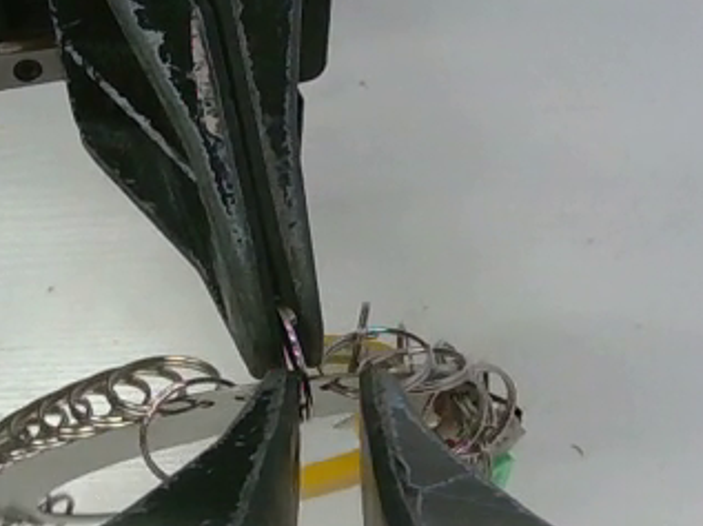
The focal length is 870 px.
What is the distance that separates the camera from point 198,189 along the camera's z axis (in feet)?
0.48

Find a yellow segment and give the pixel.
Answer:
(331, 473)

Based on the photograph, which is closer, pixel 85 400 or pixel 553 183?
pixel 85 400

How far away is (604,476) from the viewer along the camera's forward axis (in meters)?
0.34

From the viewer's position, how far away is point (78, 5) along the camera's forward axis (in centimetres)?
16.2

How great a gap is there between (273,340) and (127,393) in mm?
63

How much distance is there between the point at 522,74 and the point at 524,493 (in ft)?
0.65

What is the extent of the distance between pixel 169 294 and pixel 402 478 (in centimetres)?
28.2

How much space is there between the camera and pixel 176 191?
6.69 inches

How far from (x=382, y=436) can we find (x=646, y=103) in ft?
1.14

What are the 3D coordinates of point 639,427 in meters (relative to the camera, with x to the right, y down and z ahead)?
(0.116, 0.066, 0.349)

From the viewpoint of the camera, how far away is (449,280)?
371mm

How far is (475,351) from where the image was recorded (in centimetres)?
35.9

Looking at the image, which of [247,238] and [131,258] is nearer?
[247,238]

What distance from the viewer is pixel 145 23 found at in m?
0.14

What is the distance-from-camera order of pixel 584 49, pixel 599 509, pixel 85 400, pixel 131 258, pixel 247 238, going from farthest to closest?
pixel 584 49 → pixel 131 258 → pixel 599 509 → pixel 85 400 → pixel 247 238

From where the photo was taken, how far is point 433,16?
427 mm

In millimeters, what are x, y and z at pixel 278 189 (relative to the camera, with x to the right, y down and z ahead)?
(-12, -12, 146)
